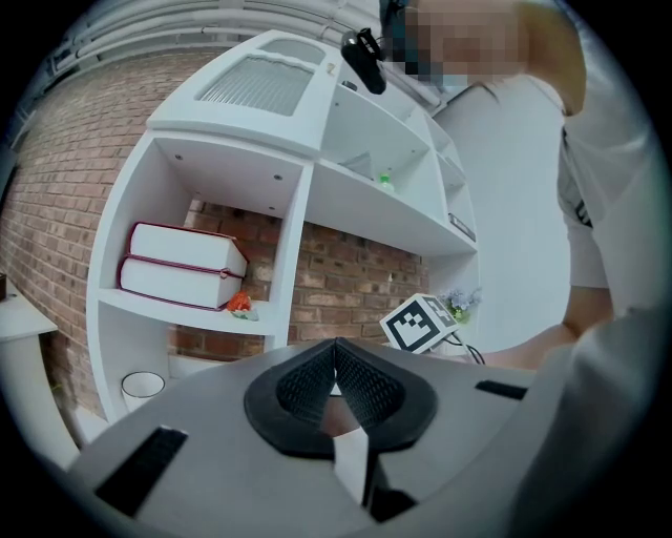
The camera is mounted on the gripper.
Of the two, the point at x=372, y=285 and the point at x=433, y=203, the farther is the point at x=372, y=285.
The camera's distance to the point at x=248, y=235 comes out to 45.2 centimetres.
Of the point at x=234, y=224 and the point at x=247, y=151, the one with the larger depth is the point at x=234, y=224.
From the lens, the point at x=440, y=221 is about 37.8 centimetres away.
